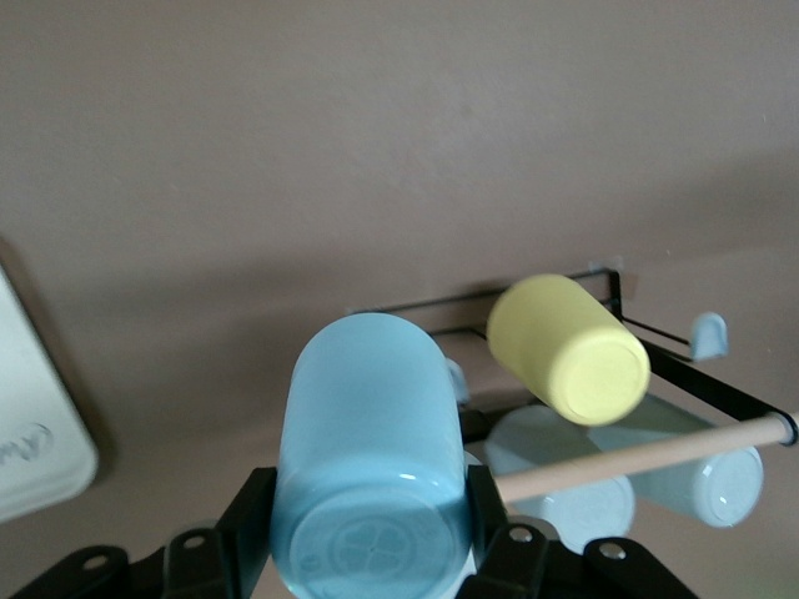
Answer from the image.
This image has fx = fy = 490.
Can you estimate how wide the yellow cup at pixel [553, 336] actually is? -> ~0.064 m.
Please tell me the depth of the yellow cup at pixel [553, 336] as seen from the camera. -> ~0.271 m.
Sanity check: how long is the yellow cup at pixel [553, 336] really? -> ~0.106 m.
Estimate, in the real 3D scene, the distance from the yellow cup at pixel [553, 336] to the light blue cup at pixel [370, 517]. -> ~0.175 m.
